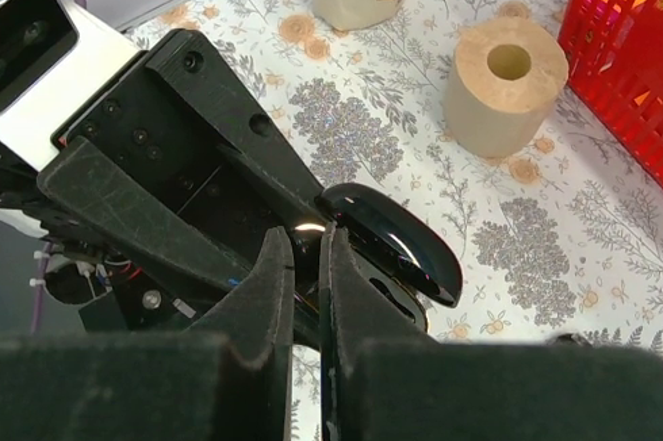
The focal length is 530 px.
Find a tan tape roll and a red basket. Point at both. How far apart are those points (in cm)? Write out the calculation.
Tan tape roll: at (509, 75), depth ≈ 52.0 cm
Red basket: at (656, 45), depth ≈ 43.2 cm
Gap in the image plane ≈ 9.1 cm
Depth gap = 52.0 - 43.2 = 8.8 cm
Distance = √(gap in the image plane² + depth gap²) = √(9.1² + 8.8²) = 12.7 cm
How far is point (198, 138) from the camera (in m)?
0.210
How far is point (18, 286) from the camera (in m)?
0.579
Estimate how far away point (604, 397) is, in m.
0.032
